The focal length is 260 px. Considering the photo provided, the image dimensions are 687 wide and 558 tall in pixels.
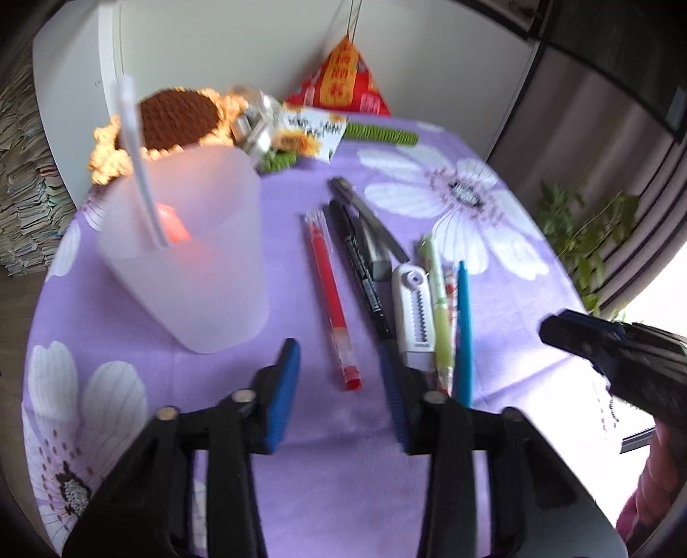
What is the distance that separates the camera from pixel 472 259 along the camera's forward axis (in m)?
0.226

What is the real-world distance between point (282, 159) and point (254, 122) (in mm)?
59

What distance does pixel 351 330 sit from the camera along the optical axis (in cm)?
16.7

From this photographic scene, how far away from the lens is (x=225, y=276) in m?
0.095

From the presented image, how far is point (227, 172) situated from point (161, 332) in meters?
0.113

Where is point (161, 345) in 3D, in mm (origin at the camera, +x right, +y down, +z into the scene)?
(-117, 42, 135)

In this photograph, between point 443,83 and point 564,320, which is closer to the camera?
point 564,320

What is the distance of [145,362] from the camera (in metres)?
0.126

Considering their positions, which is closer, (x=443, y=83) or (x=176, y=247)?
(x=176, y=247)

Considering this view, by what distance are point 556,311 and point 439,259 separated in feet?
0.502

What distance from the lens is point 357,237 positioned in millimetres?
205

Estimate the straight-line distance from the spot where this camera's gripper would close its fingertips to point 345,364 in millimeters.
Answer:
24

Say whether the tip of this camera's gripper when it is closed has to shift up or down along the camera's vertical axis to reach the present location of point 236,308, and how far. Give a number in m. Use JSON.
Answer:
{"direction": "up", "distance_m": 0.021}

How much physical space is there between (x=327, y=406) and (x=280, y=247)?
0.119m

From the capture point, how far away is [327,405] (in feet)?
0.449

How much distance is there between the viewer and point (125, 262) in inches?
2.54

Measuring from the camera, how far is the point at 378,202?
0.246 metres

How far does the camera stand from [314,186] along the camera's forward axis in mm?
243

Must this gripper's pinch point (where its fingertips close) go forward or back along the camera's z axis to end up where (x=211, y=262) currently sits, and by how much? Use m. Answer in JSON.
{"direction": "back", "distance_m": 0.047}

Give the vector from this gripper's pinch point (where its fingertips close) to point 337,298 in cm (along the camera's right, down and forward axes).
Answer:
(-0.5, -2.3, 4.2)

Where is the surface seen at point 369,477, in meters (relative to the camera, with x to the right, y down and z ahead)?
(0.013, 0.109, 0.116)

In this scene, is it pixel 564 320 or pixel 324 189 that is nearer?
pixel 564 320

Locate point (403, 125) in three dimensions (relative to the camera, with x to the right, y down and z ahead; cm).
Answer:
(9.8, -25.8, 37.8)

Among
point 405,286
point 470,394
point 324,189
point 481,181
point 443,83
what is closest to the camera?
point 470,394

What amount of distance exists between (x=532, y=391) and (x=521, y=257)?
15.1cm

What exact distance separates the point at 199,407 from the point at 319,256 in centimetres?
13.0

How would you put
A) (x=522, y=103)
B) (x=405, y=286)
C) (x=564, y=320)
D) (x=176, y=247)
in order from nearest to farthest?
(x=176, y=247) < (x=564, y=320) < (x=405, y=286) < (x=522, y=103)
